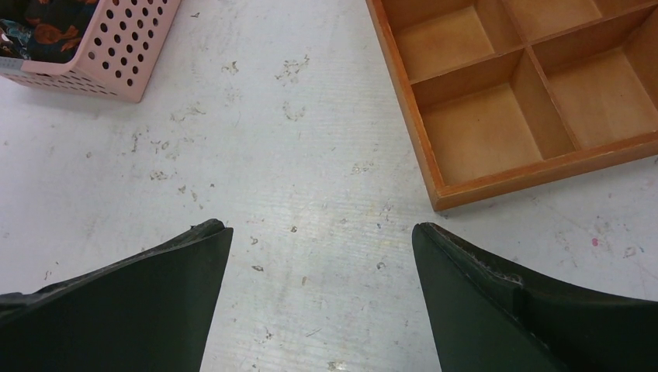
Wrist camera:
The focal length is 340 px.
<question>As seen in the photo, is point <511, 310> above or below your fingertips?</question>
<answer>Below</answer>
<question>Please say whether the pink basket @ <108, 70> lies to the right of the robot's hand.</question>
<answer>No</answer>
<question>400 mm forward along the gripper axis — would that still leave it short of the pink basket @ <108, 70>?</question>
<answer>No</answer>
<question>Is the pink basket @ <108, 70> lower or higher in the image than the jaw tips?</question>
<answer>Higher</answer>
